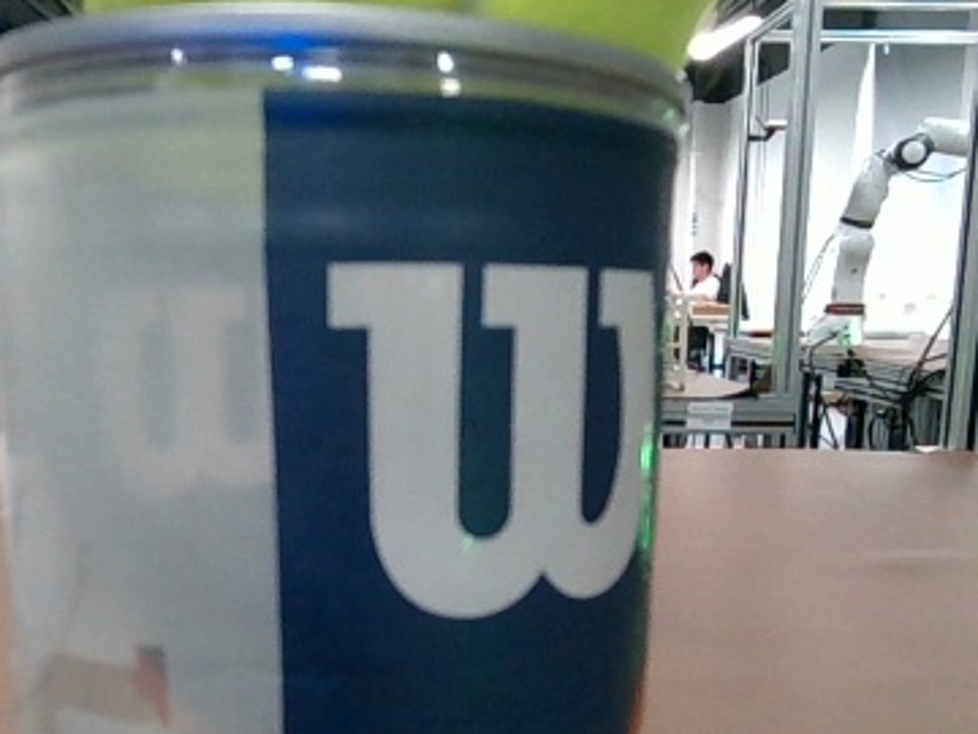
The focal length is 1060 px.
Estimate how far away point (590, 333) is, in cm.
9.3
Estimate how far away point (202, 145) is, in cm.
8.3
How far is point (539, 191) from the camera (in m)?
0.09
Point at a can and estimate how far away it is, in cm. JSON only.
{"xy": [324, 262], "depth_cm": 8.4}
